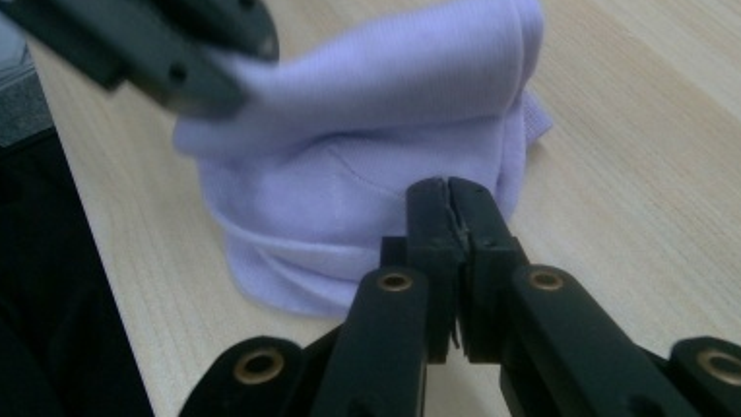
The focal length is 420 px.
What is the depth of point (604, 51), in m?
0.149
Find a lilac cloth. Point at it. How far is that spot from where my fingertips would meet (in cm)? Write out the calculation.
Where the fingertips would meet: at (438, 208), depth ≈ 11.2 cm
Lilac cloth: at (291, 187), depth ≈ 11.7 cm
Forward = object depth - fingertip depth = 11.7 - 11.2 = 0.5 cm
Right of the fingertips ≈ -4.0 cm
Down from the fingertips ≈ -0.6 cm
Total distance = √(forward² + right² + down²) = √(0.5² + (-4.0)² + (-0.6)²) = 4.1 cm
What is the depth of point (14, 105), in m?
1.002
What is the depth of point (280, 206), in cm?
11.1
